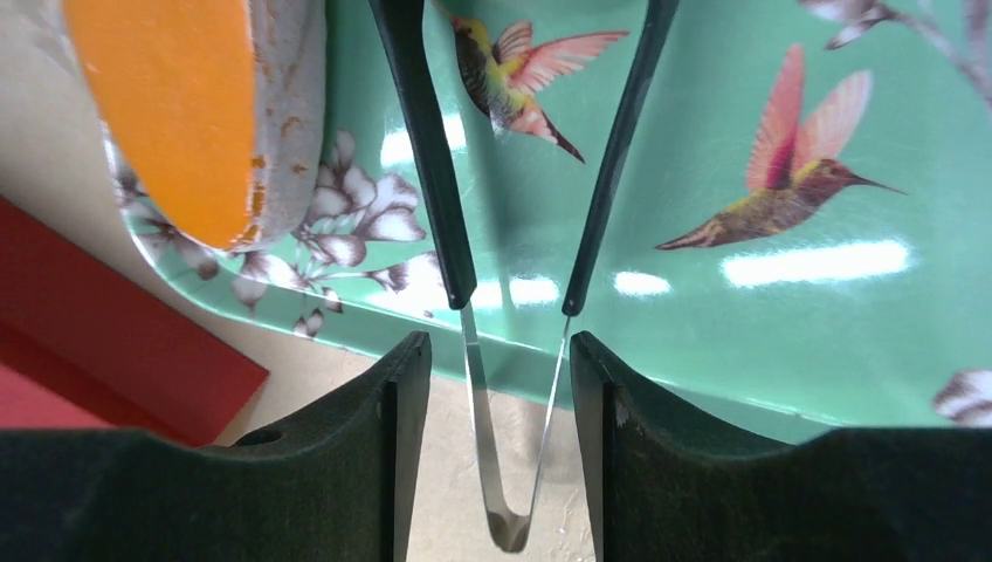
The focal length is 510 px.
[request] How far does the TCP still need to travel forward to reach the level of the tray located at (807, 324)?
[reply] 14mm
[request] is the tray located at (807, 324) left of the jaws
[reply] nope
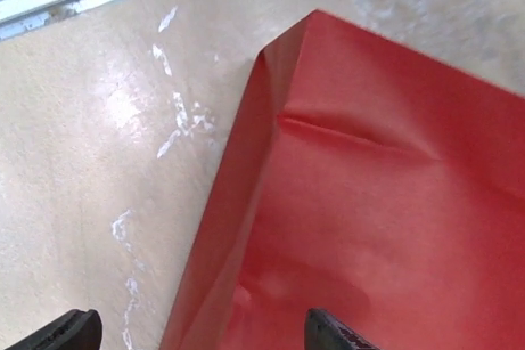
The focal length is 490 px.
[request] How far does the TCP still need to travel forward to reach the level of the red paper located at (429, 210)?
[reply] 50mm
[request] is the red paper located at (429, 210) left of the jaws
[reply] nope
